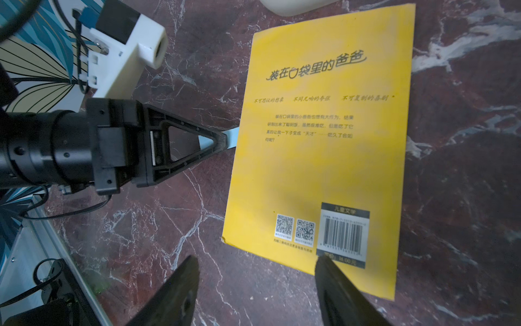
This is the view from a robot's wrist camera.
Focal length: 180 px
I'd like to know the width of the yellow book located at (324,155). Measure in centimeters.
14.1 cm
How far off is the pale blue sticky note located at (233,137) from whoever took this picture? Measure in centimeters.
20.6 cm
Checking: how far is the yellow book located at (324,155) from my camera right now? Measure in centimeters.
15.3 cm
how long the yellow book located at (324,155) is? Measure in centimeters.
20.9 cm
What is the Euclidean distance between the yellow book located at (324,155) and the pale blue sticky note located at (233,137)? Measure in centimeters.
10.0 cm
